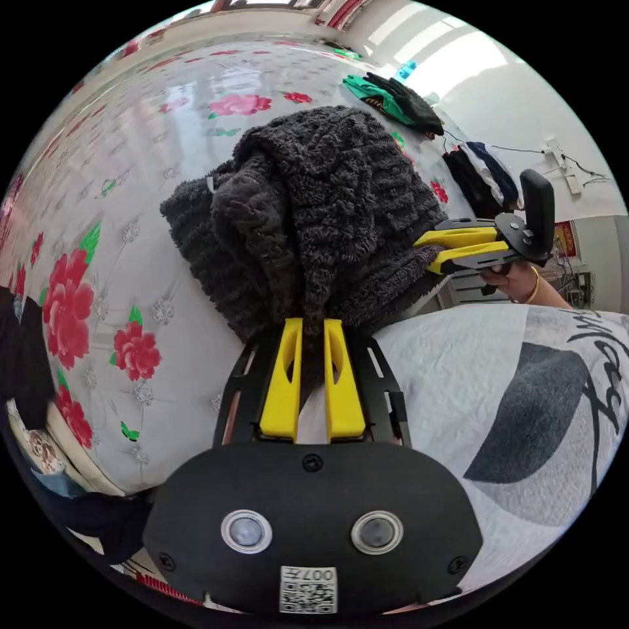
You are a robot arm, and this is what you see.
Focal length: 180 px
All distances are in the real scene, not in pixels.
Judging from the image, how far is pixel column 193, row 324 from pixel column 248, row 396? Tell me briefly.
7.9 inches or so.
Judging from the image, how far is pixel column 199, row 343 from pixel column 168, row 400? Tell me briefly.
4.1 inches or so.
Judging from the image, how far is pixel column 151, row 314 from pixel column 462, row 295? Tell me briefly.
69.2 inches or so.
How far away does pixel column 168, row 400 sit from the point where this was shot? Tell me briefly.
Close to 7.9 inches.
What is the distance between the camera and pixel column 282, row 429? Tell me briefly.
Roughly 2.4 inches.
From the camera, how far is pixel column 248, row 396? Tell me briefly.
The camera is 2.8 inches from pixel column 248, row 396.
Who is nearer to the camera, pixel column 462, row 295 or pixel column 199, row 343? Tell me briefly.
Pixel column 199, row 343 is nearer.
